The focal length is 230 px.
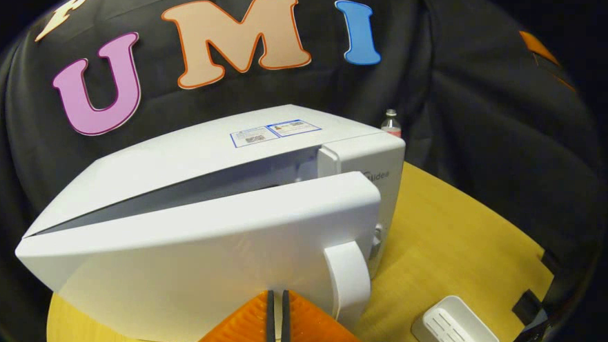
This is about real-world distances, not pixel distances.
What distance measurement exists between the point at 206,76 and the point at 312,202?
1.637 feet

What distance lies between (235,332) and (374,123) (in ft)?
2.211

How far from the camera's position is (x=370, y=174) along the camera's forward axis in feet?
0.526

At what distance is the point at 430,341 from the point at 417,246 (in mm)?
194

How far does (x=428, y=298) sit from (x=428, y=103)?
2.294 feet

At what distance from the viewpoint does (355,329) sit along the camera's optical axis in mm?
206

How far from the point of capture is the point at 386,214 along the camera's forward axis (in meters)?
0.195

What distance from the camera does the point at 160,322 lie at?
117 mm

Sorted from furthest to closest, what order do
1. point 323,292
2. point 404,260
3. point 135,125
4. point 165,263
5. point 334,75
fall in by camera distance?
point 334,75 → point 135,125 → point 404,260 → point 323,292 → point 165,263

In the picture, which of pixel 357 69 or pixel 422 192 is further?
pixel 357 69

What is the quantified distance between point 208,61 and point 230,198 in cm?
49.0

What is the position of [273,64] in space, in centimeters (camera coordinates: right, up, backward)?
(-6.6, 31.2, -50.0)

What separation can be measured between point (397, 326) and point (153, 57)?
0.744 meters

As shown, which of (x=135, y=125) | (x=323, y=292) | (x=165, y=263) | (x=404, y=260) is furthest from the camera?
(x=135, y=125)

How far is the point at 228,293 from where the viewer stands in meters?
0.114

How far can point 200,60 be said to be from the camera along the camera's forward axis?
1.389 feet

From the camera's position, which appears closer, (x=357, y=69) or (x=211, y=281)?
(x=211, y=281)

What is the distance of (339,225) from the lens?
0.367ft

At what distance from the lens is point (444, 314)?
0.620 feet

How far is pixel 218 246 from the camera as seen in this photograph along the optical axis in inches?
3.78

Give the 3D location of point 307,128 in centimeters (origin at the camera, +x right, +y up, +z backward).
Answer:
(0.4, 4.4, -19.7)

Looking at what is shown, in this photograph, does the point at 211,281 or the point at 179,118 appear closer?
the point at 211,281

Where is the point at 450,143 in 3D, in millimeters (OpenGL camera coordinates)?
(564, 141, -707)
